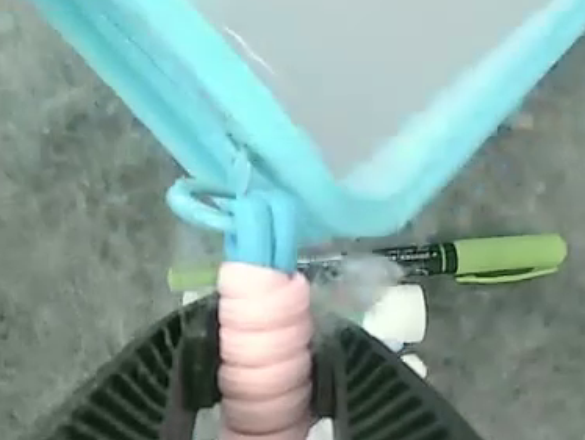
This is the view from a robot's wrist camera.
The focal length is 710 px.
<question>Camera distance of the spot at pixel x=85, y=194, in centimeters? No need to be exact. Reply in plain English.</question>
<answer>The spot at pixel x=85, y=194 lies at roughly 26 cm from the camera.</answer>
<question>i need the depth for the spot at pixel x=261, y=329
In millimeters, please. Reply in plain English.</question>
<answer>Looking through the camera, the spot at pixel x=261, y=329 is about 121 mm away.</answer>
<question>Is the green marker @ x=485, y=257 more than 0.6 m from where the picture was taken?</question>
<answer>No.</answer>
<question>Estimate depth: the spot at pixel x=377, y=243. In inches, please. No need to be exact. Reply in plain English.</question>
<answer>The spot at pixel x=377, y=243 is at a depth of 10 in.</answer>
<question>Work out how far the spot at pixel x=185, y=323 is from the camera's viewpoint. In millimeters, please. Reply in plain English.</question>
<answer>The range from the camera to the spot at pixel x=185, y=323 is 126 mm.</answer>
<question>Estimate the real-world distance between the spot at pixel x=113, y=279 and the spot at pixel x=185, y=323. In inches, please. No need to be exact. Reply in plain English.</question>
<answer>The spot at pixel x=113, y=279 and the spot at pixel x=185, y=323 are 5 in apart.</answer>
